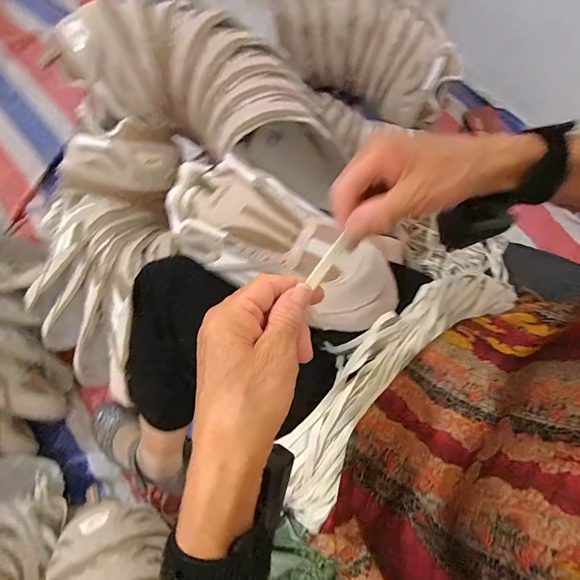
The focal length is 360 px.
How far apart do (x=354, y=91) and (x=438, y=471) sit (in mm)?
608

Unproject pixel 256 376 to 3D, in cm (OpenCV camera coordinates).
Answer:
(-1.6, 4.2, 17.1)

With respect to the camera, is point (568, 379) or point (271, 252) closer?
point (568, 379)

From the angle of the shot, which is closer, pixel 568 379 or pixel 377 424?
pixel 568 379

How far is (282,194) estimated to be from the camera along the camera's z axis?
384mm

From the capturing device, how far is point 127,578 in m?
0.451

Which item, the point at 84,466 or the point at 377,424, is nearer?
the point at 377,424

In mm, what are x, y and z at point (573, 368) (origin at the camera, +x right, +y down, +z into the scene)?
(178, 49, 220)

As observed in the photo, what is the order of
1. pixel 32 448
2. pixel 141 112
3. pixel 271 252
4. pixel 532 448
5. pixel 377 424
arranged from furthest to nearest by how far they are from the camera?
1. pixel 32 448
2. pixel 141 112
3. pixel 271 252
4. pixel 377 424
5. pixel 532 448

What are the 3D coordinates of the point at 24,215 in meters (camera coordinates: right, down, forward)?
(-0.562, -0.156, 0.759)

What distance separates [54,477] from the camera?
1.883 feet

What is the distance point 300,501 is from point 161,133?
0.464m

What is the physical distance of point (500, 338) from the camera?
12.46 inches

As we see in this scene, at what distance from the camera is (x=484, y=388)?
299 mm

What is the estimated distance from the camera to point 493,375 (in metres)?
0.303

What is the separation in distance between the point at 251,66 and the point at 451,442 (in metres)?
0.463

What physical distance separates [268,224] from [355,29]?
0.399 m

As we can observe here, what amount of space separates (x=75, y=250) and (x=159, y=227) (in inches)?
4.42

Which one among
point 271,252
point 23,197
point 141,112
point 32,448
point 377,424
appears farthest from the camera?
point 23,197

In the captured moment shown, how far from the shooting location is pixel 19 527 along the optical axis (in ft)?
1.567

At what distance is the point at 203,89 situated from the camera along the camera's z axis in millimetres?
433

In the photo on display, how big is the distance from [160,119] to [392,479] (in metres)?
0.477

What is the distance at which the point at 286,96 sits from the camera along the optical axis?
0.441m
